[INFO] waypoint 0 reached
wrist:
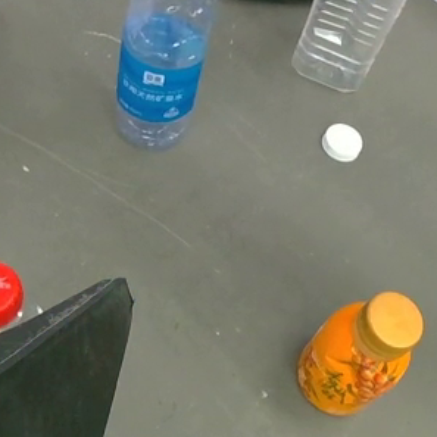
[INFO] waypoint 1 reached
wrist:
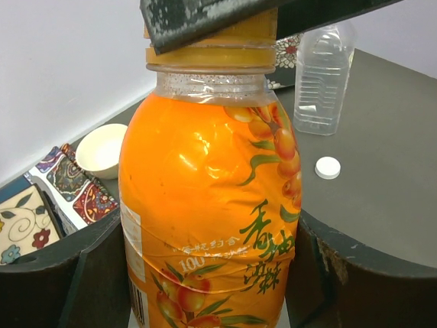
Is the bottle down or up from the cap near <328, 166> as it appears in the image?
Up.
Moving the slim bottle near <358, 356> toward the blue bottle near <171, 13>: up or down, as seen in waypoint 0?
Up.
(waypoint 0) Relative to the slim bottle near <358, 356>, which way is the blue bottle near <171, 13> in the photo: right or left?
Left.
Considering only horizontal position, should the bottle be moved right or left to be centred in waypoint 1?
Left.
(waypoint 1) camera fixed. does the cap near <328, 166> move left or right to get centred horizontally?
Left.
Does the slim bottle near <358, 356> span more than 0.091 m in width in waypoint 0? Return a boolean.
False
